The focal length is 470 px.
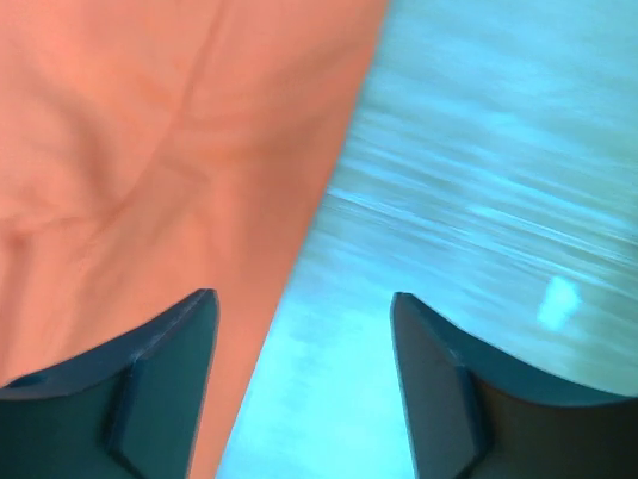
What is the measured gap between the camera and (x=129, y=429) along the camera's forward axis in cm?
8.0

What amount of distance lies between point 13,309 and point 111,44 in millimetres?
159

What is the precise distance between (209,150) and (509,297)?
19.2cm

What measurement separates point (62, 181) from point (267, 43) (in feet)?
0.450

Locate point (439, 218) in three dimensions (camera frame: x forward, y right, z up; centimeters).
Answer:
(26.8, 6.8, 1.2)

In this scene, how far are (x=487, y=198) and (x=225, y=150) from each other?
15.0 cm

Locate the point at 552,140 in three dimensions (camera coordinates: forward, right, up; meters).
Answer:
(0.267, 0.133, 0.057)

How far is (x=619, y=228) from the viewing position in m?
0.273

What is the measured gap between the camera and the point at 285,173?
0.262m

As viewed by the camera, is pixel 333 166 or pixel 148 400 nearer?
pixel 148 400

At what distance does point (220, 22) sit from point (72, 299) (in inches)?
6.93

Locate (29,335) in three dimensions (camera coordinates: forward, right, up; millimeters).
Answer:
(262, -167, -55)

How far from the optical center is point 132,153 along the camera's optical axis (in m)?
0.257

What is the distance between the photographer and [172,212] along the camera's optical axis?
0.260m

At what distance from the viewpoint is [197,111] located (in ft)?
0.843

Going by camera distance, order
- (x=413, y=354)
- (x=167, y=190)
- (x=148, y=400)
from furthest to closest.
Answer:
1. (x=167, y=190)
2. (x=413, y=354)
3. (x=148, y=400)

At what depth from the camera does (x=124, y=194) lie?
0.847ft

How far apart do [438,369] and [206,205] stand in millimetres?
190

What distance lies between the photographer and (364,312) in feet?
0.885

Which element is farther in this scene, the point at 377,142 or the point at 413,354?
the point at 377,142

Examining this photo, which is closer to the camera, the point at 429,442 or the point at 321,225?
the point at 429,442

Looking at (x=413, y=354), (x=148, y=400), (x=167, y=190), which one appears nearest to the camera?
(x=148, y=400)

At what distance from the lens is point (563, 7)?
0.859ft
